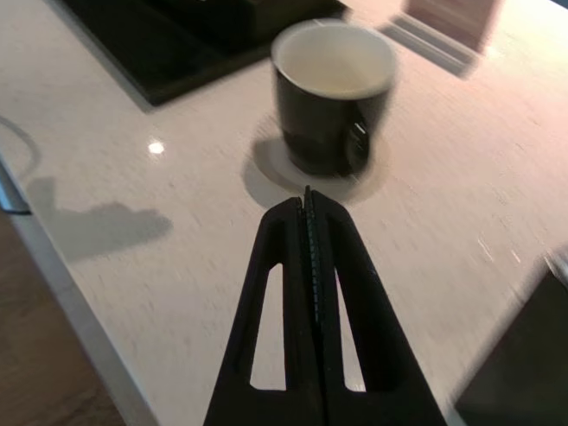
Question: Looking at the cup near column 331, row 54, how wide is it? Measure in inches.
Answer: Around 3 in

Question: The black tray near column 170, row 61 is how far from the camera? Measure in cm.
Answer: Around 56 cm

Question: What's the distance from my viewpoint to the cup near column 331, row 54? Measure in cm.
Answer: Around 44 cm

